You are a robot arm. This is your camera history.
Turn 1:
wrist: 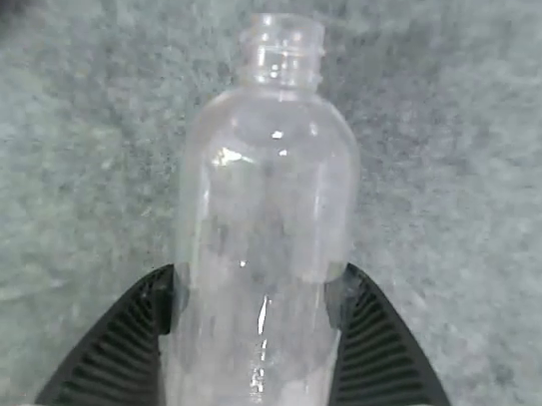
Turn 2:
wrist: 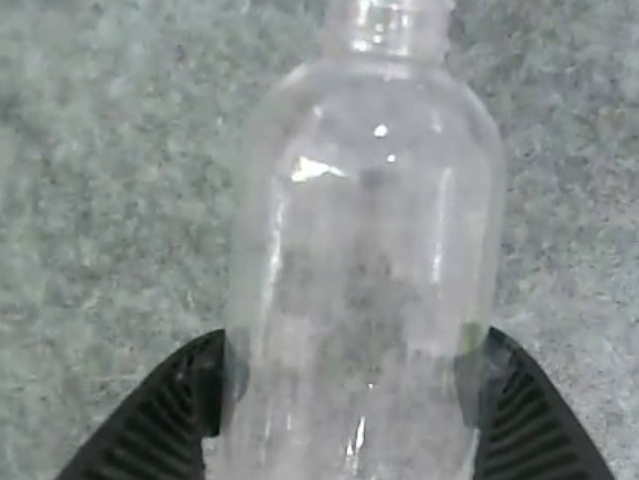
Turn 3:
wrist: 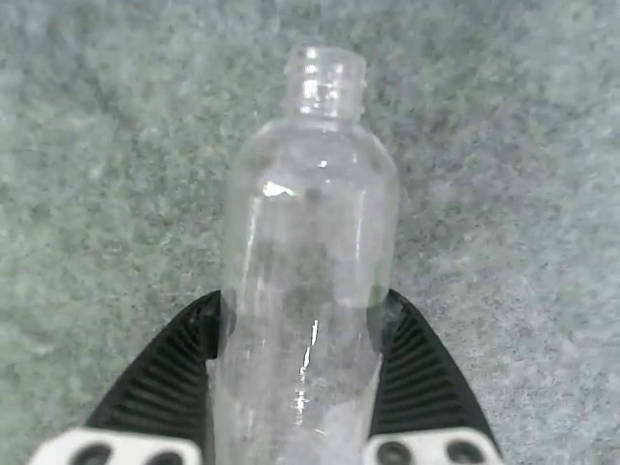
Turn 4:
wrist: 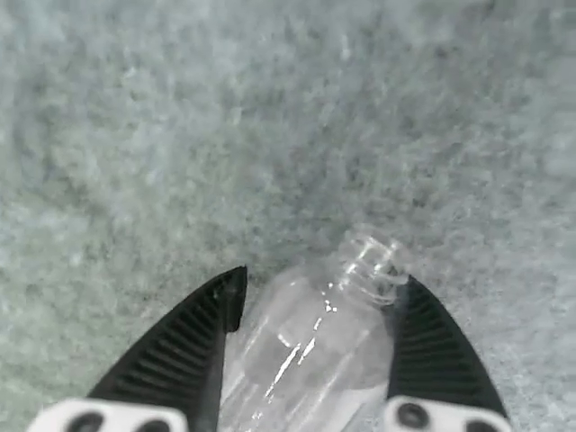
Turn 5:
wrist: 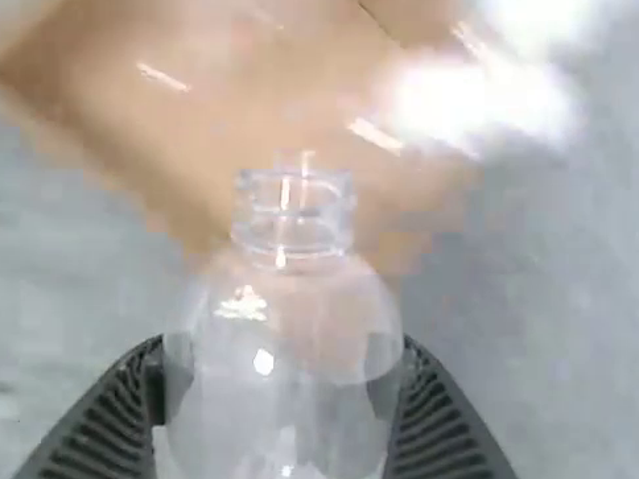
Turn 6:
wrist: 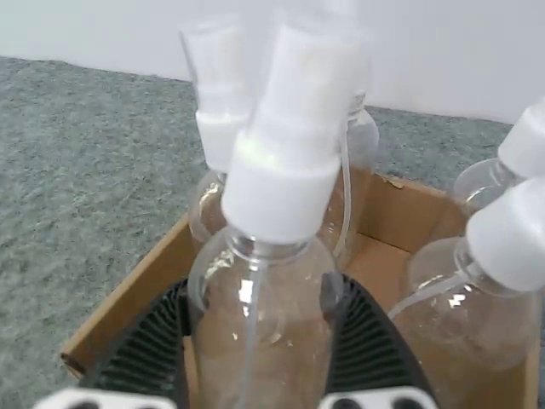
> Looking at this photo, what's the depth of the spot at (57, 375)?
Approx. 18.5 cm.
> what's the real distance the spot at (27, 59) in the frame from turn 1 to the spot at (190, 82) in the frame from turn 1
Approx. 7.1 cm.
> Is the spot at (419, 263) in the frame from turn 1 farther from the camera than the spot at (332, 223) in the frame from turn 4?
Yes.
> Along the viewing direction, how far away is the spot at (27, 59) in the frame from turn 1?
Approx. 20.3 cm.
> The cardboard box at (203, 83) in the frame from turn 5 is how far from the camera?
Approx. 27.7 cm.
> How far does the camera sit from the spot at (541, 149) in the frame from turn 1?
Approx. 25.6 cm.
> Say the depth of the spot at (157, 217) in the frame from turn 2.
Approx. 15.6 cm.
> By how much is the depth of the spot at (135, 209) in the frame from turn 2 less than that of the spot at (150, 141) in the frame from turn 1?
6.0 cm.
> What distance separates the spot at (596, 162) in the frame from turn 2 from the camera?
Approx. 16.4 cm.
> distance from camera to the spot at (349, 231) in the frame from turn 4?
Approx. 12.5 cm.
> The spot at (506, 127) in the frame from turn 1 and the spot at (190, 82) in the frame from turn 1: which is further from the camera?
The spot at (506, 127) in the frame from turn 1.
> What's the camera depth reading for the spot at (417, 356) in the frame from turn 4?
Approx. 9.4 cm.
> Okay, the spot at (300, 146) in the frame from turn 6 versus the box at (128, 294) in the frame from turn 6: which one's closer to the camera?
The spot at (300, 146) in the frame from turn 6.
